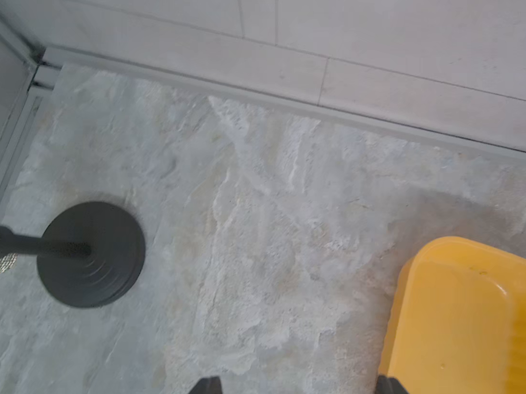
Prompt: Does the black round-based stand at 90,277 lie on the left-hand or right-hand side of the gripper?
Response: left

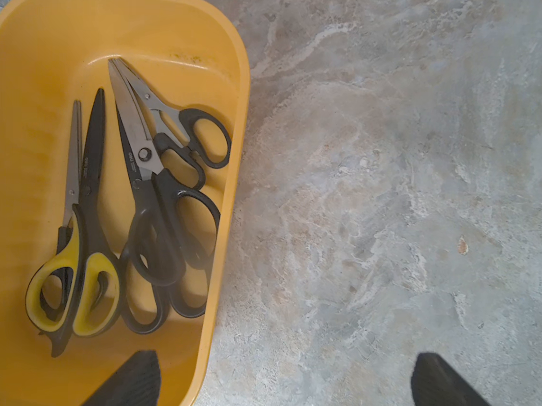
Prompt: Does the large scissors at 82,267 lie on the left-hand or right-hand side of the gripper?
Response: left

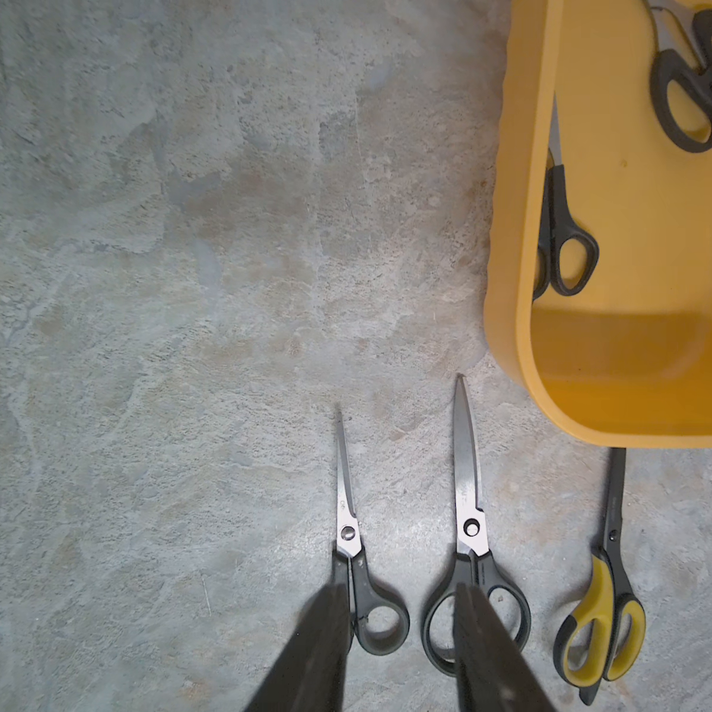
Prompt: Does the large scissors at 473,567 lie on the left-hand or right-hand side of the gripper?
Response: right

